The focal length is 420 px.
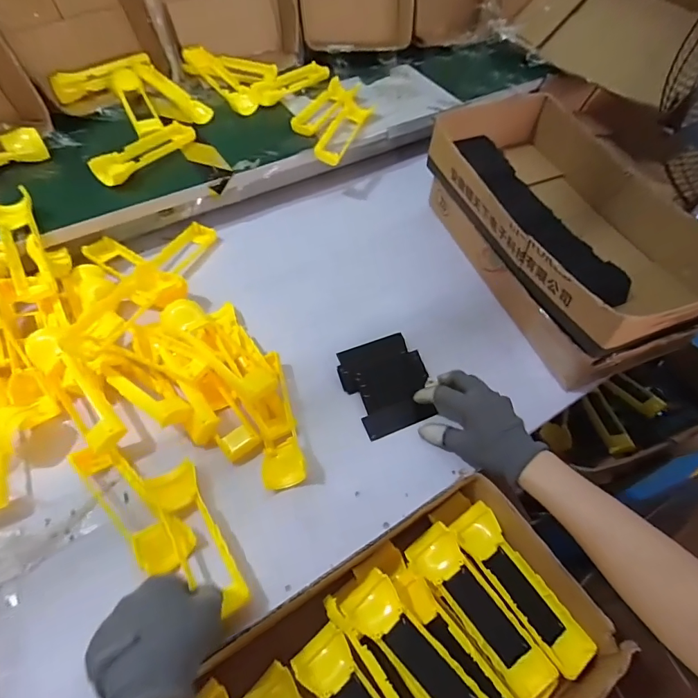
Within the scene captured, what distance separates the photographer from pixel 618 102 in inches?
35.37

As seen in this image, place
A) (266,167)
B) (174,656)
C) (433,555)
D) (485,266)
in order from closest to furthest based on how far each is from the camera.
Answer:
1. (174,656)
2. (433,555)
3. (485,266)
4. (266,167)

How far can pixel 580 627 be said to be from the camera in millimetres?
387

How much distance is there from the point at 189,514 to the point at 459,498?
0.291 meters

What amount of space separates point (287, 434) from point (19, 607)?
285 millimetres

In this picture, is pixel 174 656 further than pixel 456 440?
No

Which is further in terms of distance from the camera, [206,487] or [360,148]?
[360,148]

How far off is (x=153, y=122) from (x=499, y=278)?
60.2 centimetres

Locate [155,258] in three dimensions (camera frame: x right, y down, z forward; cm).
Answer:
(-26.9, -12.5, 60.8)

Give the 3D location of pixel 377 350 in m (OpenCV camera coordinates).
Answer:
(0.038, 0.003, 0.544)

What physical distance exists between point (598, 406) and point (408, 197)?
1.674 feet

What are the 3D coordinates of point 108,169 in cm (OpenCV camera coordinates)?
(-34.9, -26.0, 64.3)

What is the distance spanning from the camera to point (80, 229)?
0.612 meters

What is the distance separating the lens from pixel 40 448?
0.495m

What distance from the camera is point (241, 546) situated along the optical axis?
432 mm

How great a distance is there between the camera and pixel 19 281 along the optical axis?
538 millimetres

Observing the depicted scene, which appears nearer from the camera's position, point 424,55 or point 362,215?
point 362,215

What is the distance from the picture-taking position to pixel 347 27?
94.5cm

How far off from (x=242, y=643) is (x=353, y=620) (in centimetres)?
10.0

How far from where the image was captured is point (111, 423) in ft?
1.500

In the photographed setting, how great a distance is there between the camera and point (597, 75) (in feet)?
3.160

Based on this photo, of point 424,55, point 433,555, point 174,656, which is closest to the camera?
point 174,656

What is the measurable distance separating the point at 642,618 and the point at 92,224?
78.6 centimetres
